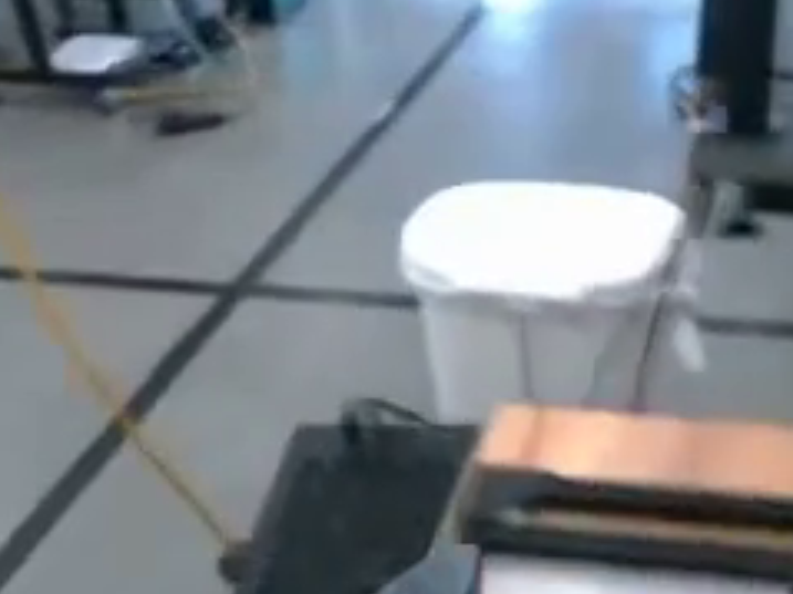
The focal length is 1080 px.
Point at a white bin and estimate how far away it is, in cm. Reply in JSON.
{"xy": [535, 260], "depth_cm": 145.7}
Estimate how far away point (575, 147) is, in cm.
316.9
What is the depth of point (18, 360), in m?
2.45
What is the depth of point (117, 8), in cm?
382.6
